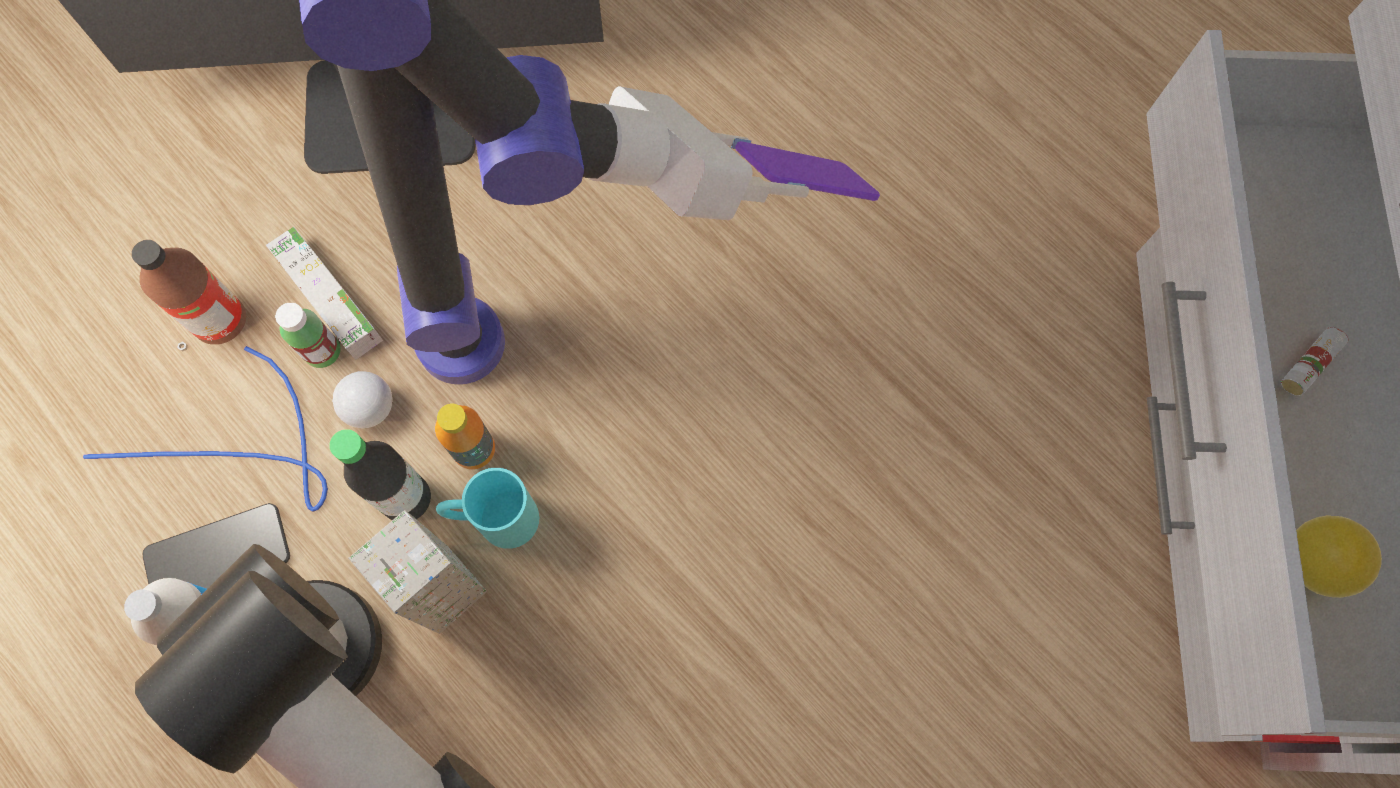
I wonder if point (x=296, y=662) is further away from the camera than the box at (x=324, y=293). Reply YES or NO. NO
What's the range from the camera to point (x=236, y=241)? Reply in plain English. I'd estimate 1.34 m.
Could you tell me how far apart the box at (x=324, y=293) and the ball at (x=362, y=399) really are? Reply in plain English. They're about 0.16 m apart.
Depth of point (x=324, y=151) from the viewer? Reply in plain English. About 1.38 m from the camera.
Can you see whether the phone at (x=806, y=171) or the mug at (x=496, y=508) is farther from the camera? Reply in plain English. The farther one is the mug.
